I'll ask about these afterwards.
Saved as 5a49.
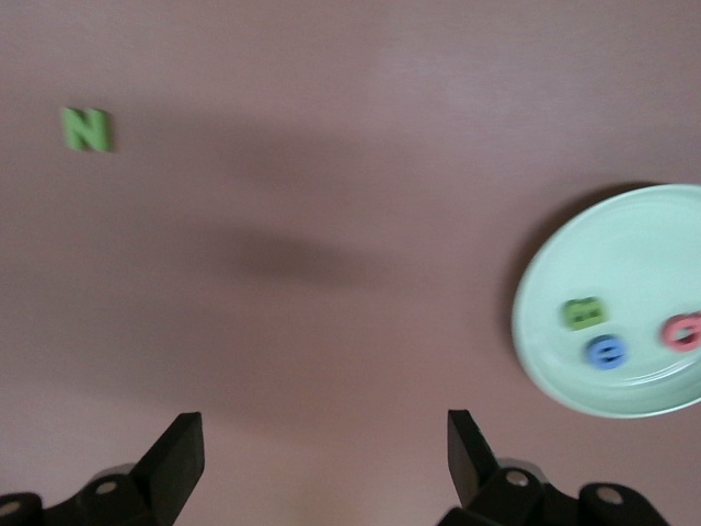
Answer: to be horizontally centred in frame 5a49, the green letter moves left.
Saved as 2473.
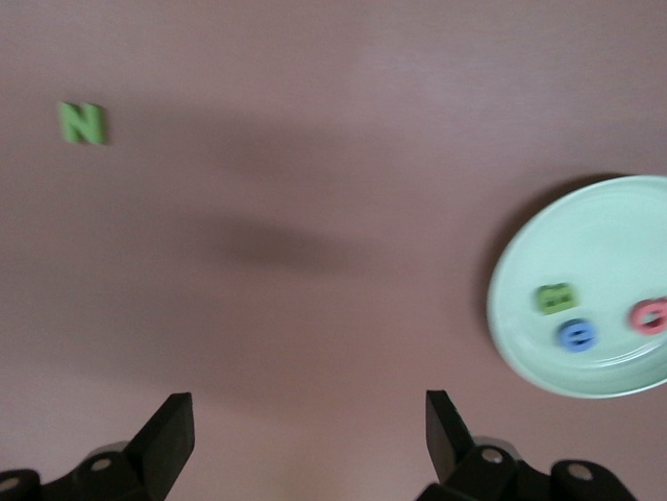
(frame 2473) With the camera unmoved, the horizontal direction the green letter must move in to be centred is left.
